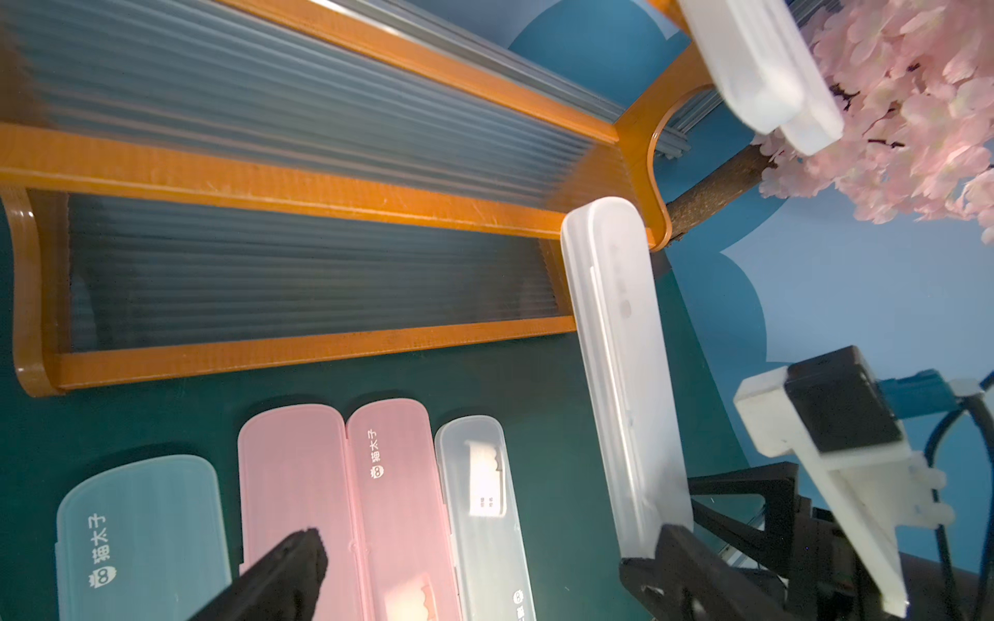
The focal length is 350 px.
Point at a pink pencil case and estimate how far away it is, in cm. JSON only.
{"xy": [347, 479], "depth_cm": 27.9}
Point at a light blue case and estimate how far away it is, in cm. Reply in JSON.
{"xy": [146, 509], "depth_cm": 21.5}
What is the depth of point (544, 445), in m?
0.409
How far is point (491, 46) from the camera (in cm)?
42.7
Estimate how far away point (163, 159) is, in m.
0.151
